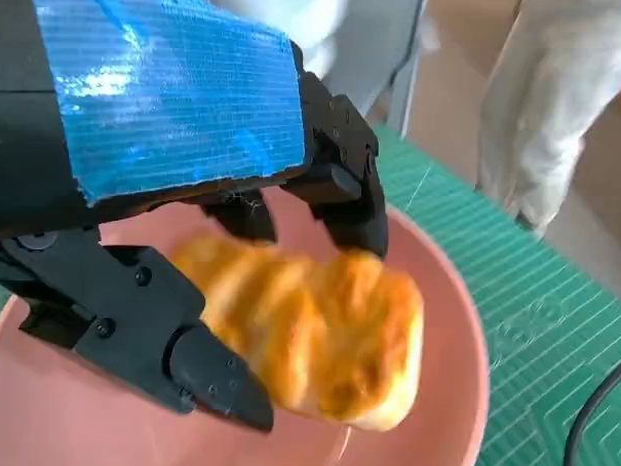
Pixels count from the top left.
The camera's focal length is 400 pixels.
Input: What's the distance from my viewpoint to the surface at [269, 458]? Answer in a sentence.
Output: The distance between the lens and the surface at [269, 458] is 8.1 inches.
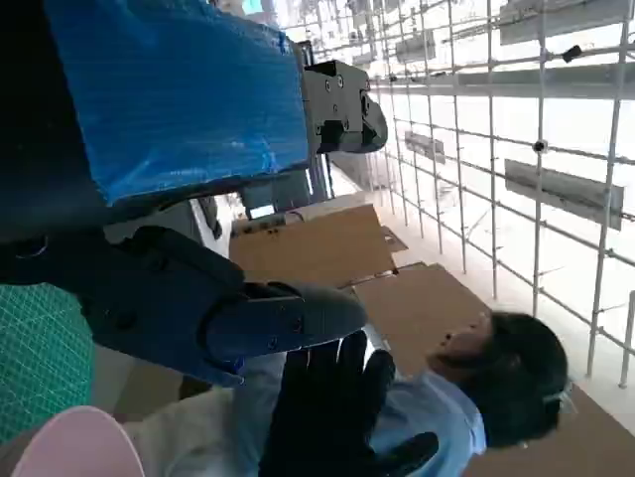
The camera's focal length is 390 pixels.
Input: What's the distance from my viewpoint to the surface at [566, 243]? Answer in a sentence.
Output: The distance between the lens and the surface at [566, 243] is 119.2 inches.
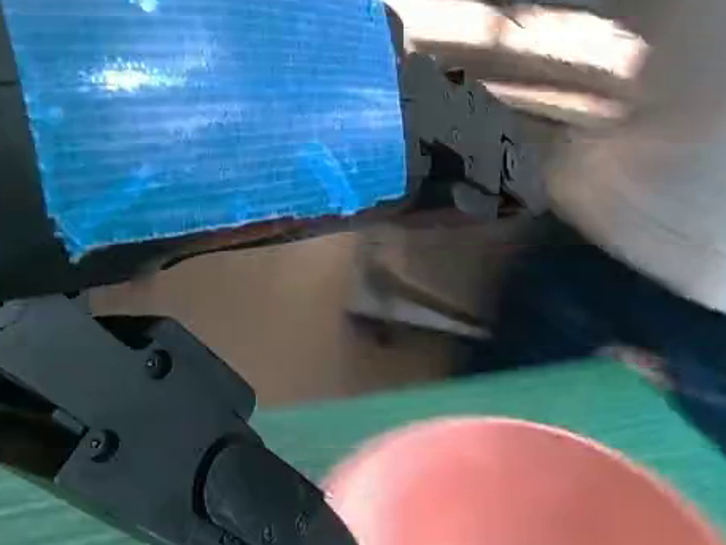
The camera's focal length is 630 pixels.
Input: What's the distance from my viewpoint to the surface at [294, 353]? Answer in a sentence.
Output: The distance between the lens and the surface at [294, 353] is 59.9 inches.
